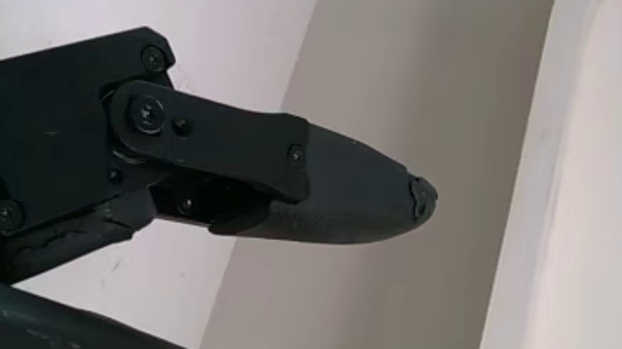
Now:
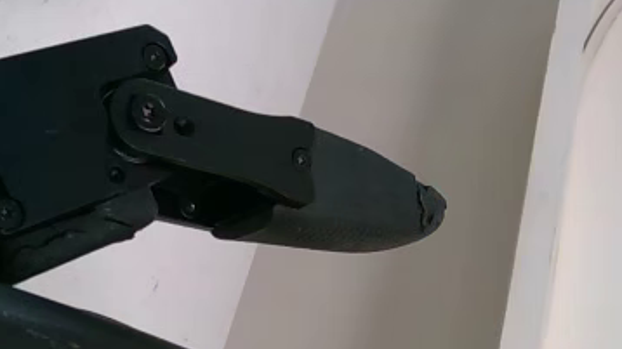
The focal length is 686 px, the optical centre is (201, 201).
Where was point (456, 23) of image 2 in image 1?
out of view
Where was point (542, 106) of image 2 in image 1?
[548, 43]
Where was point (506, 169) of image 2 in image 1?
[510, 108]
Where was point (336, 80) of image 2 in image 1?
[340, 18]
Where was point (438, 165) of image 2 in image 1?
[442, 105]
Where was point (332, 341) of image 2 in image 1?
[332, 280]
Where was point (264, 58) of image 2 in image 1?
out of view
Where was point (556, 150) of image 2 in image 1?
[560, 88]
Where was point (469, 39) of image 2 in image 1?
out of view
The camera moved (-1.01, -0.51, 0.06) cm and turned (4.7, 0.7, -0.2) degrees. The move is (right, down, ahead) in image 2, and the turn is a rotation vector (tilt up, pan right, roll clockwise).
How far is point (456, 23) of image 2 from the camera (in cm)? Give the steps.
In image 1: out of view, so can't triangulate
Depth ≈ 110.9 cm
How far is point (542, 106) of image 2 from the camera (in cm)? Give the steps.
In image 1: (548, 43)
Lens distortion: small
With the camera's turn undone = (548, 43) rotated by (-4.7, -0.7, 0.2) degrees = (533, 103)
Parallax in x = 533 - 542 = -9 px, too small to triangulate
Depth ≈ 77.9 cm
